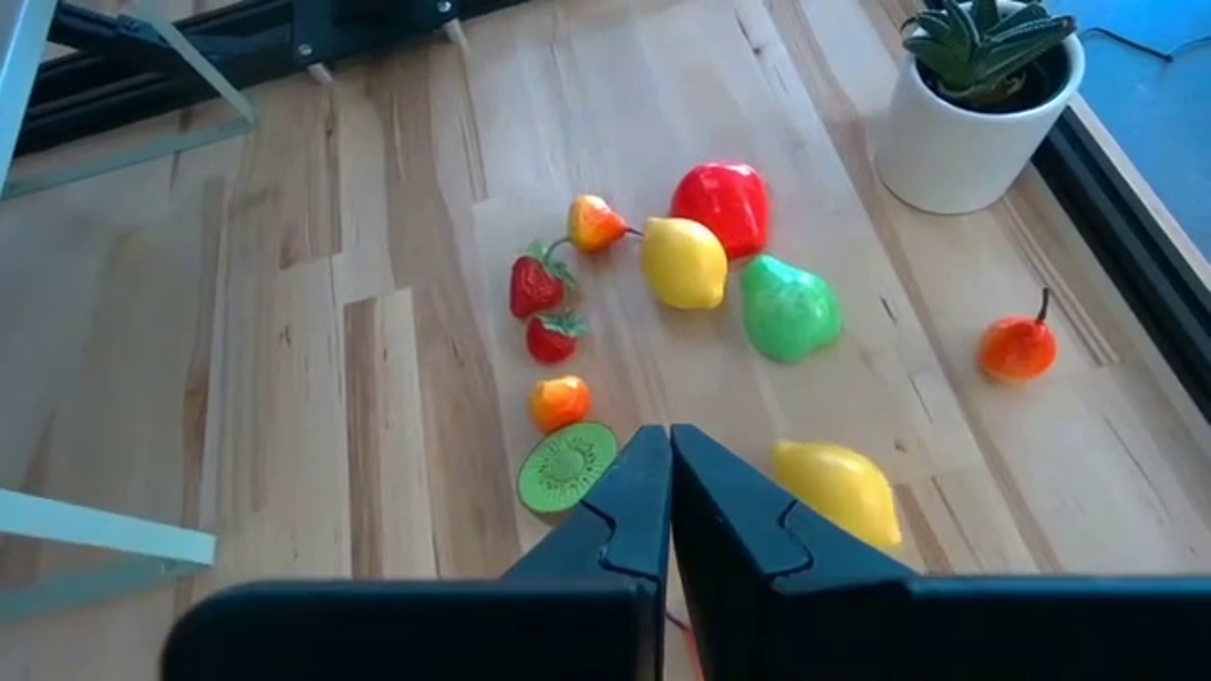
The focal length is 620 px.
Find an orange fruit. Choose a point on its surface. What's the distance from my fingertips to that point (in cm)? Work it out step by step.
Where the fingertips would meet: pixel (676, 446), depth ~ 10.9 cm
Orange fruit: pixel (1020, 345), depth ~ 27.3 cm
Forward = object depth - fingertip depth = 27.3 - 10.9 = 16.4 cm
Right of the fingertips ~ 17.1 cm
Down from the fingertips ~ -1.7 cm
Straight-line distance = sqrt(forward**2 + right**2 + down**2) = sqrt(16.4**2 + 17.1**2 + (-1.7)**2) = 23.8 cm
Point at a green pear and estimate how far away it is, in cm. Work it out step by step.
Pixel: (789, 313)
Edge pixels: (789, 264), (794, 362)
Span in pixels = sqrt((794 - 789)**2 + (362 - 264)**2) = 98 px
True span ~ 5.1 cm
Depth = focal length * true span / span in pixels = 620 * 5.1 / 98 = 32.3 cm
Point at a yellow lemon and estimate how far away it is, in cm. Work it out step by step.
Pixel: (682, 261)
Edge pixels: (684, 220), (684, 309)
Span in pixels = 309 - 220 = 89 px
True span ~ 4.5 cm
Depth = focal length * true span / span in pixels = 620 * 4.5 / 89 = 31.3 cm
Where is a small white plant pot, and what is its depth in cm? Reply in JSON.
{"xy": [984, 103], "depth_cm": 28.2}
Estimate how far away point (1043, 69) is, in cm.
27.8
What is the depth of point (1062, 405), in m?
0.284
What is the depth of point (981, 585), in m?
0.036
